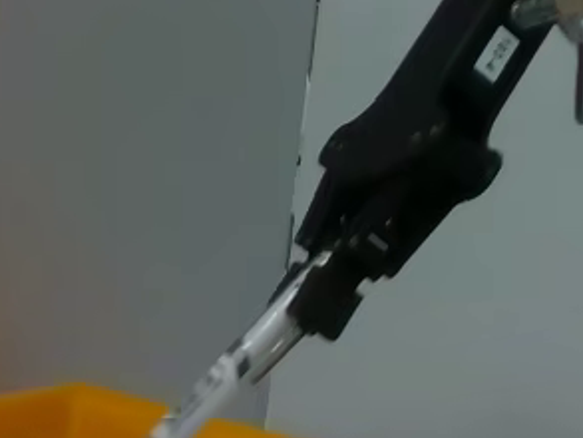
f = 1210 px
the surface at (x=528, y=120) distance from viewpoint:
916 mm.
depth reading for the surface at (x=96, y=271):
695 mm.
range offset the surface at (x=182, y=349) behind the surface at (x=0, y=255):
187 mm.
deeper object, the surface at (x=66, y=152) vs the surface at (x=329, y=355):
The surface at (x=329, y=355).
